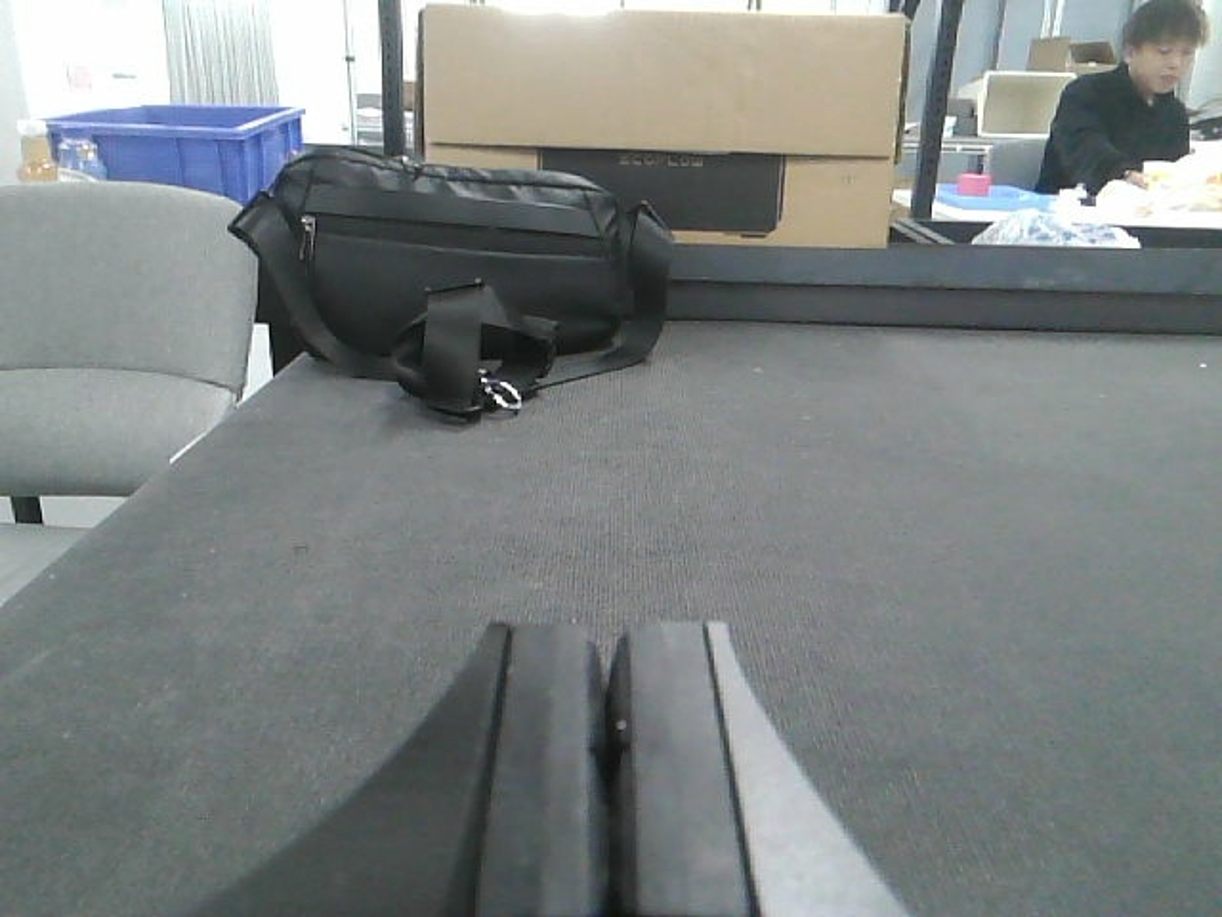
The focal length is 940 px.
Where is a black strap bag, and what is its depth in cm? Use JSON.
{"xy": [459, 260], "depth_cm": 76.3}
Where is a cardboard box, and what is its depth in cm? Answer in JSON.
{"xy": [659, 117], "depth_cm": 88.1}
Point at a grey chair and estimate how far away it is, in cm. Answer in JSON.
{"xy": [104, 325], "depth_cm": 115.1}
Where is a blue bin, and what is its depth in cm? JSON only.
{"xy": [178, 146], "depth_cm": 137.6}
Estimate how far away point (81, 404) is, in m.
1.149
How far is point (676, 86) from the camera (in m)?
0.874
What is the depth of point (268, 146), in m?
1.510
